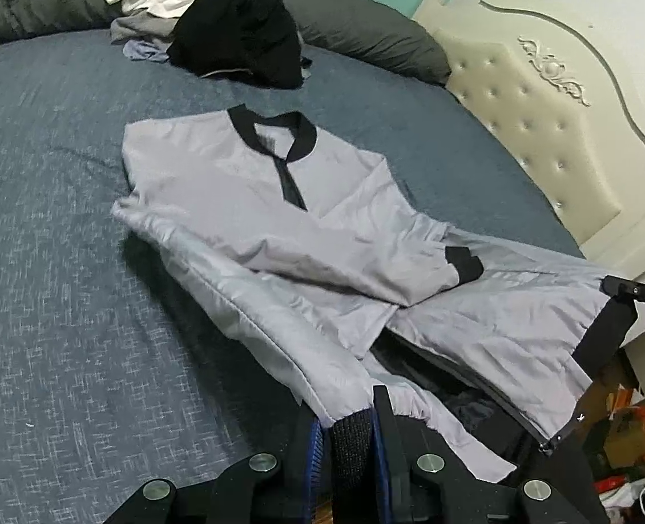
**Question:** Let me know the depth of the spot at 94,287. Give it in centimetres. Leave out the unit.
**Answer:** 31.6

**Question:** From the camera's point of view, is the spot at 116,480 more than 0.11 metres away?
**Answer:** Yes

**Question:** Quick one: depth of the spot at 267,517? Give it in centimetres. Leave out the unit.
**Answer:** 5.9

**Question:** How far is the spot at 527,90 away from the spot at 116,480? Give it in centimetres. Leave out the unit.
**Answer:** 142.9

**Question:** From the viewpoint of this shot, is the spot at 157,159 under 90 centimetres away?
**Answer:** Yes

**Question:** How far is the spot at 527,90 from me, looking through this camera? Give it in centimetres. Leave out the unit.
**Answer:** 98.5

